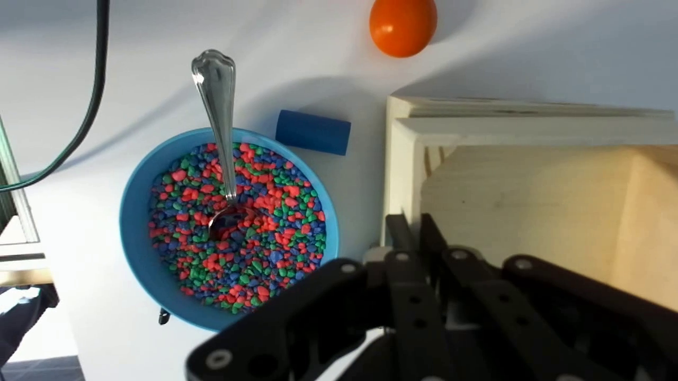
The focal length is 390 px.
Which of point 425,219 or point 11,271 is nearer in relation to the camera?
point 425,219

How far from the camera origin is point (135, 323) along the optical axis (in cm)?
41.0

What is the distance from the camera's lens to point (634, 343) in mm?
95

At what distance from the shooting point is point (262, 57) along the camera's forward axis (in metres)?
0.331

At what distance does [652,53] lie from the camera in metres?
0.331

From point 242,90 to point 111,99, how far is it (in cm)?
11.6

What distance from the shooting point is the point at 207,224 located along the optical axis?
0.333 m

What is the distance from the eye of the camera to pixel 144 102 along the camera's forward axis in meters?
0.343

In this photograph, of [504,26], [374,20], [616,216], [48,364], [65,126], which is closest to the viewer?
[616,216]

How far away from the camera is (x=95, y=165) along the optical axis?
14.17 inches

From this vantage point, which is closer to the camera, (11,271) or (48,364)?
(11,271)

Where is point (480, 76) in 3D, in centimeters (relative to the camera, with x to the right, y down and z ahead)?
(12.0, -10.1, 33.6)

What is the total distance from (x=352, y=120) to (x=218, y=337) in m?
0.276

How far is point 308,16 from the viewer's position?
1.055ft

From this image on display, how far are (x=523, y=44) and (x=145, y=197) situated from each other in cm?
33.9

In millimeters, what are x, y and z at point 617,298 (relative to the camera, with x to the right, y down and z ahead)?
(73, 28, 103)

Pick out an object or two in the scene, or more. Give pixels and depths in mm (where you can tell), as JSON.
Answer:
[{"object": "spoon", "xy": [214, 87], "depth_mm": 228}, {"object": "blue cylinder", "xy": [313, 132], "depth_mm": 321}, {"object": "hanging cable", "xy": [101, 39]}]

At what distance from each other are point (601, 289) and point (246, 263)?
0.281m
